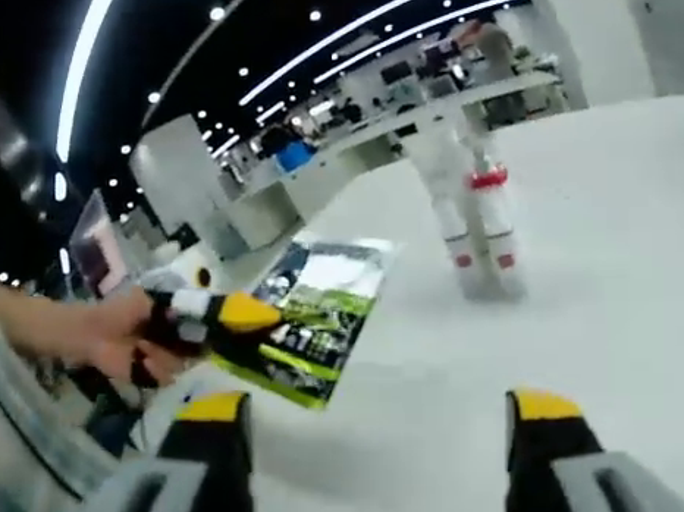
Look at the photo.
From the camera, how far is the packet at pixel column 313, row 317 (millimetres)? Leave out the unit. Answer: 221
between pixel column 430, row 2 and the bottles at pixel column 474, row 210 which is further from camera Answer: pixel column 430, row 2
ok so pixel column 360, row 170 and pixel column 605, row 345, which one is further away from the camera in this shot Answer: pixel column 360, row 170
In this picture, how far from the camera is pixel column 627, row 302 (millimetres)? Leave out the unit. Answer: 188
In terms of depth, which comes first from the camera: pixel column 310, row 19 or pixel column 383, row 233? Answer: pixel column 383, row 233
